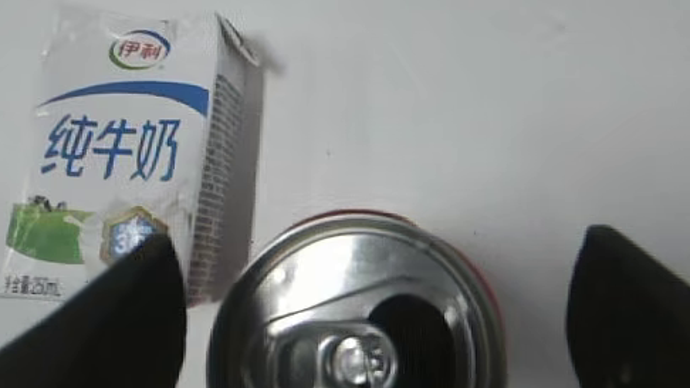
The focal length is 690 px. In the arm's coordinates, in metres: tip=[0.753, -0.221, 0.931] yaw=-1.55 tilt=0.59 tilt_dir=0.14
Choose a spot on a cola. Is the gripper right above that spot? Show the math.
Cola: at (357, 368)
Where the gripper would land: (381, 288)
Offset right in the image ≈ -0.004 m
Offset up in the image ≈ -0.014 m
Image right, in the arm's axes = (cos(yaw), sin(yaw)) = (cos(-1.55), sin(-1.55)) = (0.021, -1.000)
Image up, in the arm's axes = (-sin(yaw), cos(yaw)) = (1.000, 0.021)
Move = offset right * image right + offset up * image up = -0.004 * (0.021, -1.000) + (-0.014) * (1.000, 0.021) = (-0.014, 0.004) m
Goal = tip + move = (0.753, -0.221) + (-0.014, 0.004) = (0.739, -0.217) m
Length of the move = sqrt((-0.014)^2 + 0.004^2) = 0.015 m
Lined up (within 0.02 m)? 0.015 < 0.02, so yes
